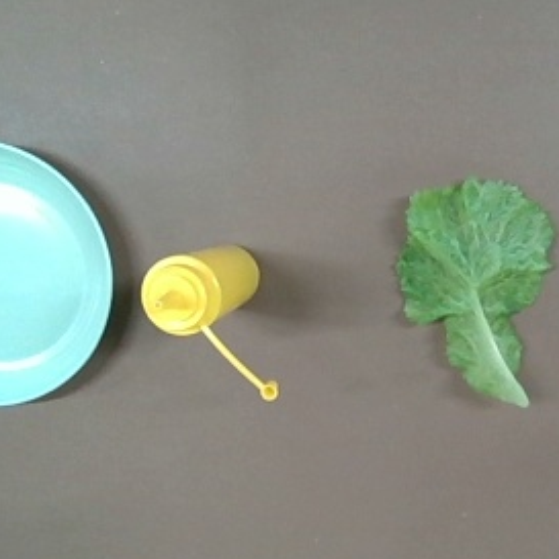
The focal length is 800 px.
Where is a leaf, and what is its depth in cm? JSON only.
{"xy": [474, 263], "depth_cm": 58.5}
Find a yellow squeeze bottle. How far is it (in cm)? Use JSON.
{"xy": [191, 289], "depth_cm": 45.8}
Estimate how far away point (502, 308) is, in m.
0.601
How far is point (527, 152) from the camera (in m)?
0.590
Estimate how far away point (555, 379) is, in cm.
62.0
